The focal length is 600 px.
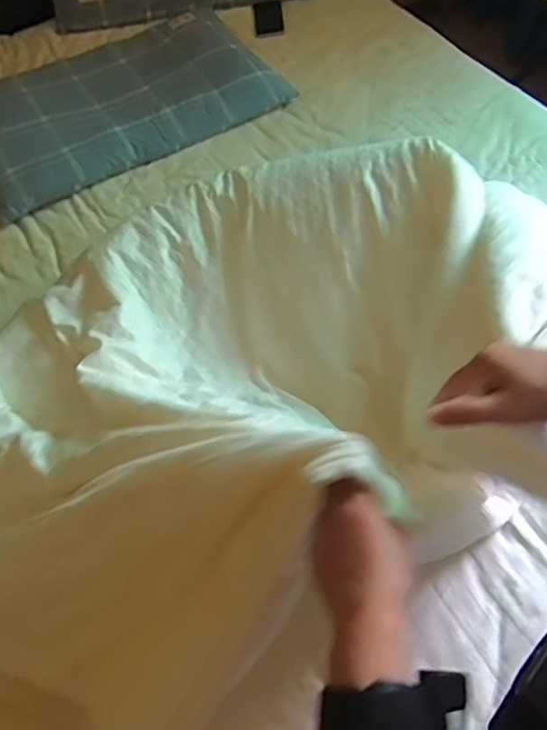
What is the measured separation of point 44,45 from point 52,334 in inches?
39.29

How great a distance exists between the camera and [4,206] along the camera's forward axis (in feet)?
3.997

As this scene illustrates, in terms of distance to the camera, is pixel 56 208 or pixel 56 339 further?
pixel 56 208

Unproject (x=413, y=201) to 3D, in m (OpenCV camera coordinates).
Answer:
(0.213, -0.247, 0.870)

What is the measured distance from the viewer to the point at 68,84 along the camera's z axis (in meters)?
1.345

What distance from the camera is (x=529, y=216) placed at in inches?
32.51

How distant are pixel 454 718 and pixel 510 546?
0.506 meters

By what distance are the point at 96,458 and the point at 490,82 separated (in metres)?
1.184

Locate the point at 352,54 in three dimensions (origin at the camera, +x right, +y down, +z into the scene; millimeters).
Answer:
(200, -779, 1451)

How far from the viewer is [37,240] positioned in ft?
4.058

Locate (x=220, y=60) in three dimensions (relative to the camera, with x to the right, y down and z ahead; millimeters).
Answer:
(-116, -694, 1352)

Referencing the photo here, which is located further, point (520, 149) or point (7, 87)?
point (7, 87)

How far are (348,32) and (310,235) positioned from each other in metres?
0.892

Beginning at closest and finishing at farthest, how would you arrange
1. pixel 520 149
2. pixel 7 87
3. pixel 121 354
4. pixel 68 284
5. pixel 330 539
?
pixel 330 539 < pixel 121 354 < pixel 68 284 < pixel 520 149 < pixel 7 87

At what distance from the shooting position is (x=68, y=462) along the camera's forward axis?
73.9cm

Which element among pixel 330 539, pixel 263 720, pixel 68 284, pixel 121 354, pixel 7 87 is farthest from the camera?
pixel 7 87

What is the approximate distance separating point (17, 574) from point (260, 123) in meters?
1.047

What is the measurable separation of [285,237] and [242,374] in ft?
0.730

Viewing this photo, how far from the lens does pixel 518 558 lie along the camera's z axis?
2.643ft

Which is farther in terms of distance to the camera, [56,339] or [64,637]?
[56,339]

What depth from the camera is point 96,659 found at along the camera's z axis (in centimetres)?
70.5

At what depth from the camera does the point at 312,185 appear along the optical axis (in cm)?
94.2

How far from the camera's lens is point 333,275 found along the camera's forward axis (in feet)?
2.946
